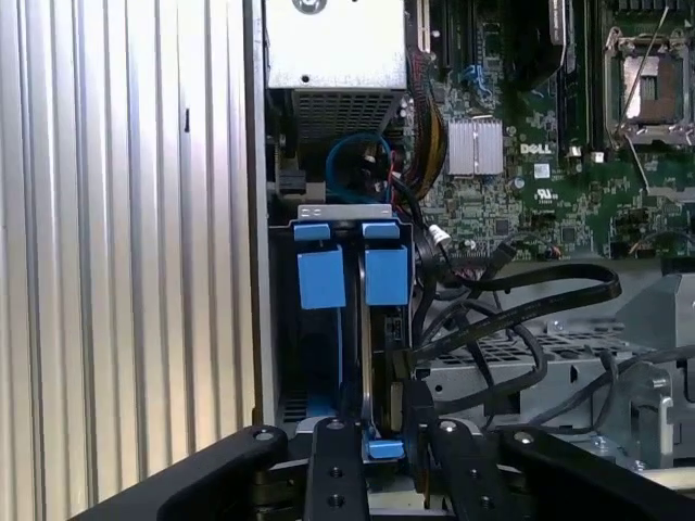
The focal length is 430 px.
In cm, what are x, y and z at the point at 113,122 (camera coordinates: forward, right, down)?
(33.7, -18.6, -11.4)

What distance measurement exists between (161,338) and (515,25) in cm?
36.5

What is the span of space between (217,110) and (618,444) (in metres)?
0.36

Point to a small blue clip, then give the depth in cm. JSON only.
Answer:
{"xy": [386, 447], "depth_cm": 20.0}

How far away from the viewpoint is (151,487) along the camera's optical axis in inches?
3.35

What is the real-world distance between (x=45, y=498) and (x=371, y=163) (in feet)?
1.18

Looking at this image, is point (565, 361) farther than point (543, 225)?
No

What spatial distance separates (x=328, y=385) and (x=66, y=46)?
330mm

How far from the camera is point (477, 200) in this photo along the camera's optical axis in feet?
1.13

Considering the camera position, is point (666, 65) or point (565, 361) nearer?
point (565, 361)

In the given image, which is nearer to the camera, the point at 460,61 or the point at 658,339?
the point at 658,339

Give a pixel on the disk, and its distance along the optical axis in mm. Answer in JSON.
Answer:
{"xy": [382, 359], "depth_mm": 208}

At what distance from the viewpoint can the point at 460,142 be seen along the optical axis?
0.33m

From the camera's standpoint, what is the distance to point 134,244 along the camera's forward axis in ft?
1.11

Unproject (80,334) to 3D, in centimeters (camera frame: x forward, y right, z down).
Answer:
(33.4, -21.0, 5.5)

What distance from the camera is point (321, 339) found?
1.105ft

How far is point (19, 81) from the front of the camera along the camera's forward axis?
1.081ft

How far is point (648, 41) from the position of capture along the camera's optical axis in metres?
0.35

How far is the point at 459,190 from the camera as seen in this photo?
0.34m
